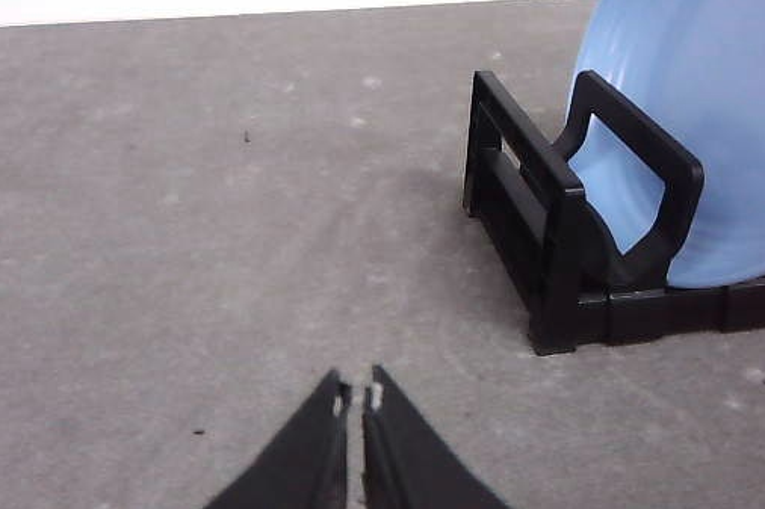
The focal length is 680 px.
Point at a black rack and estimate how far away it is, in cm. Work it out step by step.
Position in the image: (588, 292)
Edge pixels: (624, 97), (654, 337)
Span in pixels = sqrt((654 - 624)^2 + (337 - 97)^2) = 242 px
True span: about 10.5 cm
Distance = focal length * true span / span in pixels = 680 * 10.5 / 242 = 29.5 cm
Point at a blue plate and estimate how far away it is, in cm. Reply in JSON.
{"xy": [703, 29], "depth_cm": 32.8}
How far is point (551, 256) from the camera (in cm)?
26.5
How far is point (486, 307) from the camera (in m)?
0.31
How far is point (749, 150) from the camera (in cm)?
29.1
